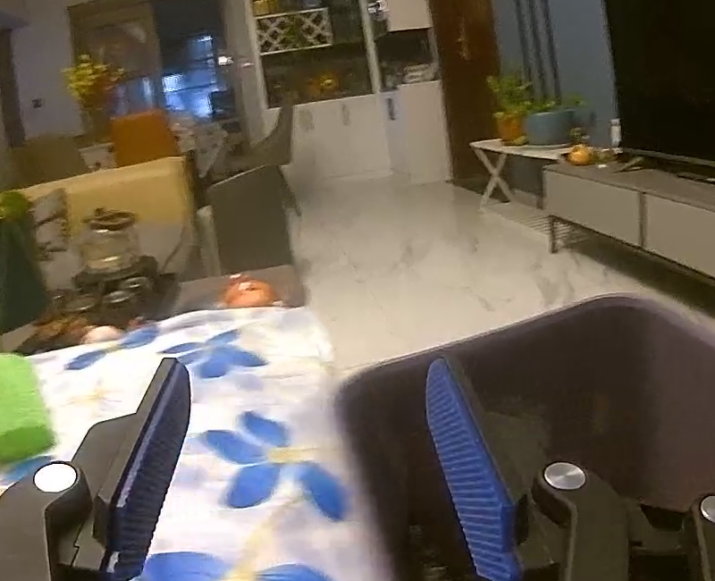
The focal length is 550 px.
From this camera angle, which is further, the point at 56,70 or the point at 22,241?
the point at 56,70

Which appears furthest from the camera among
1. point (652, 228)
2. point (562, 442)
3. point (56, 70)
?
point (56, 70)

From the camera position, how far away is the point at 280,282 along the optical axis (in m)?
0.950

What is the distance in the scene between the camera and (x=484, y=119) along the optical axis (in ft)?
12.082

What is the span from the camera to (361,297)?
2.224 metres

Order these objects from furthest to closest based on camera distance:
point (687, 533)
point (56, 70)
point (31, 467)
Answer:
point (56, 70)
point (31, 467)
point (687, 533)

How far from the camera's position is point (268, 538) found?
0.855 feet

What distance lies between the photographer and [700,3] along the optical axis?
134.5 cm

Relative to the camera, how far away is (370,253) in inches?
110.26

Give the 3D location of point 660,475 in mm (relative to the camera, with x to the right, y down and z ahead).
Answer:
(218, 136, 339)

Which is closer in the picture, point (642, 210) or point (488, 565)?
point (488, 565)

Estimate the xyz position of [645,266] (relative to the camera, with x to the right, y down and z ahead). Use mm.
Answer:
(1137, -71, 1971)

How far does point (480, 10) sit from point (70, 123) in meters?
3.709

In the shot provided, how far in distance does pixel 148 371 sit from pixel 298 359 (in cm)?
12.7

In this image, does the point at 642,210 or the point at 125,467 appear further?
the point at 642,210

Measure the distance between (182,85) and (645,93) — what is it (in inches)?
158.30

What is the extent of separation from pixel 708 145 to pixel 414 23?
3.173 m

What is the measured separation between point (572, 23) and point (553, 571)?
2.791 metres

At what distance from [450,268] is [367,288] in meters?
0.376

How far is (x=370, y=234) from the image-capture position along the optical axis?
3154 mm

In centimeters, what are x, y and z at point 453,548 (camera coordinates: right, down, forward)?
(7.2, 18.7, 36.7)

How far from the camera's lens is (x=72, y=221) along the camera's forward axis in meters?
2.019

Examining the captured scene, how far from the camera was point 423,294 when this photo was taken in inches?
84.50
